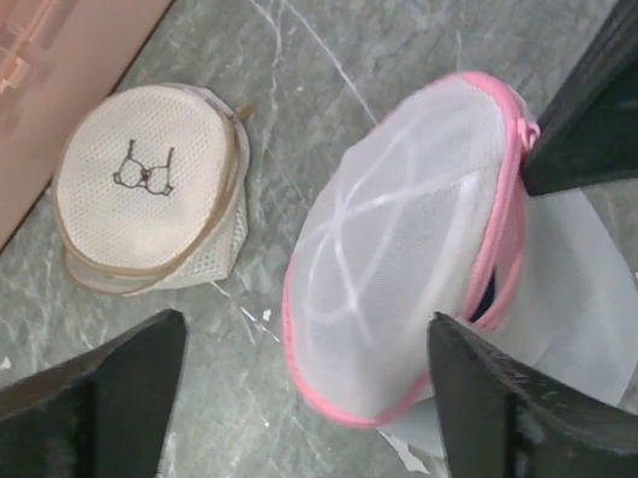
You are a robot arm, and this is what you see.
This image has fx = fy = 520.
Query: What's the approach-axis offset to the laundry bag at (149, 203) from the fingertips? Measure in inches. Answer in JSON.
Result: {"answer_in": 8}
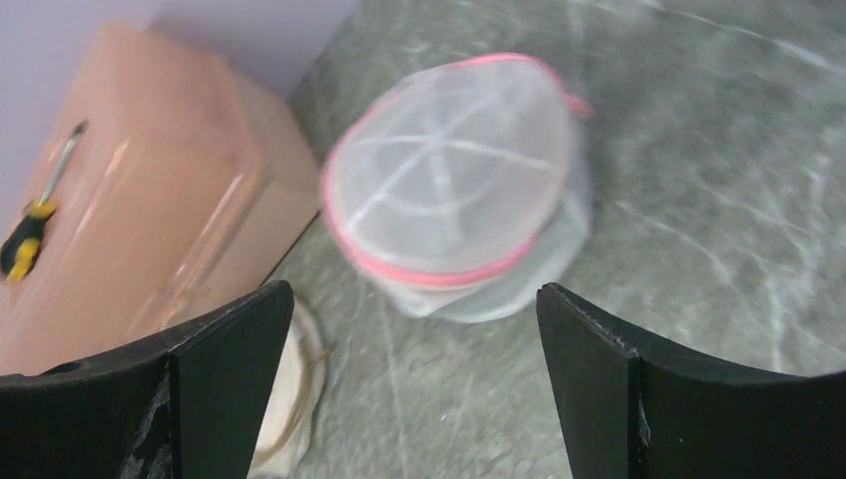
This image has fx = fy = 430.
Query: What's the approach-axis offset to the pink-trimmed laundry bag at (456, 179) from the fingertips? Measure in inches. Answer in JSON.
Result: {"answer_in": 4}
